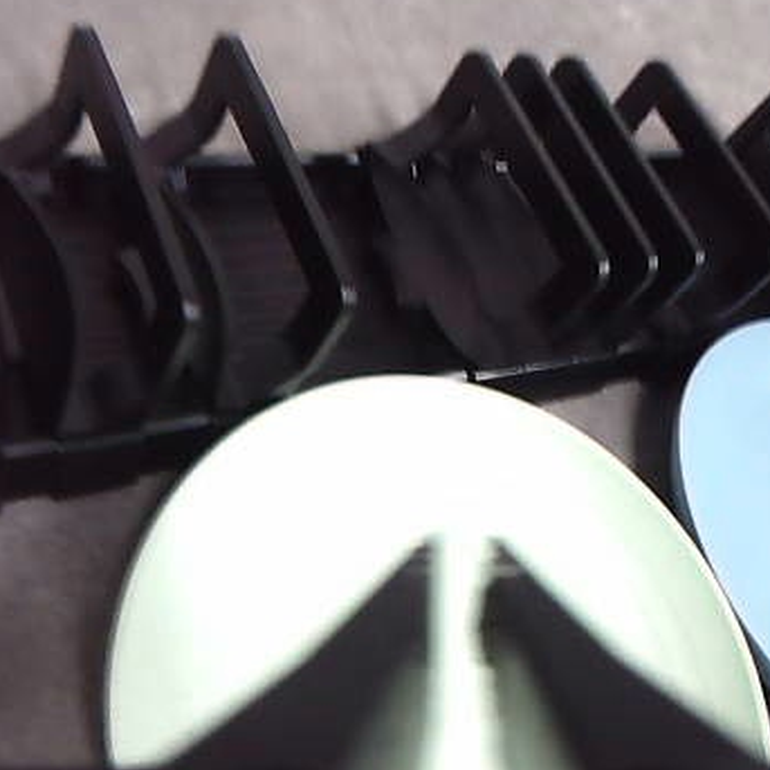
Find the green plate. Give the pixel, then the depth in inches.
[313, 544], 12.5 inches
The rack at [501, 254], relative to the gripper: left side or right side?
right
